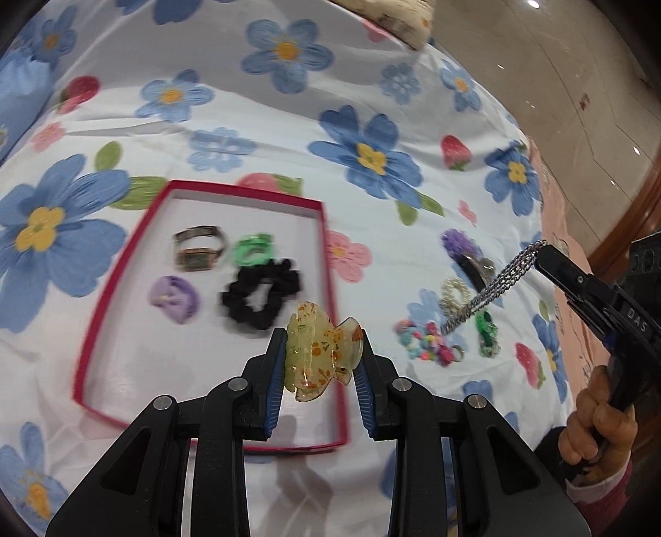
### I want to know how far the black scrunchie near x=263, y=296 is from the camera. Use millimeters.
Maybe 237 millimetres.

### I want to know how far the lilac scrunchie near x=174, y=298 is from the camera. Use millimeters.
Maybe 195 millimetres.

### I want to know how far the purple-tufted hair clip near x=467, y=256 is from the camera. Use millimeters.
Maybe 425 millimetres.

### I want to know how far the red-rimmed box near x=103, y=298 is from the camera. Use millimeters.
Maybe 155 millimetres.

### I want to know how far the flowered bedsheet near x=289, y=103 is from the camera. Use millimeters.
Maybe 427 millimetres.

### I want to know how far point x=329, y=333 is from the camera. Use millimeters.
Maybe 111 millimetres.

